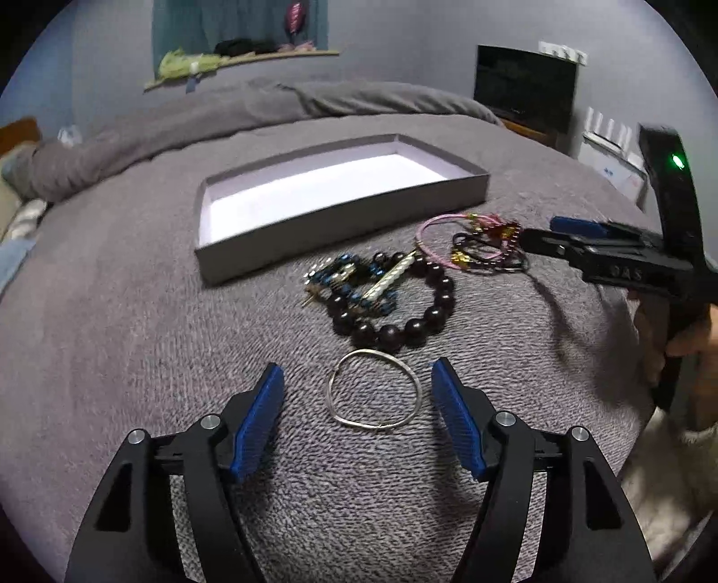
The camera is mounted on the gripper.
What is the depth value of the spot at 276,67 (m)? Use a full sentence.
The z-distance from the camera to the spot at 276,67 is 1.583 m.

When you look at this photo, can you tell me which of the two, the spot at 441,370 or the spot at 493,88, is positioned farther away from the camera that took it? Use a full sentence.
Between the spot at 441,370 and the spot at 493,88, the greater distance from the camera belongs to the spot at 493,88.

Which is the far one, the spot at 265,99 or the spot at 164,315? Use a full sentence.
In terms of distance to the camera, between the spot at 265,99 and the spot at 164,315 the larger belongs to the spot at 265,99.

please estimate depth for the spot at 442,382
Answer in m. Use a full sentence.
Looking through the camera, the spot at 442,382 is about 0.101 m away.

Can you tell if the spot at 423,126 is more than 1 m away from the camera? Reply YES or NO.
NO

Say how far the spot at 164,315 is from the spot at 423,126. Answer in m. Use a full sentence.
In the real scene, the spot at 164,315 and the spot at 423,126 are separated by 0.700 m, point to point.

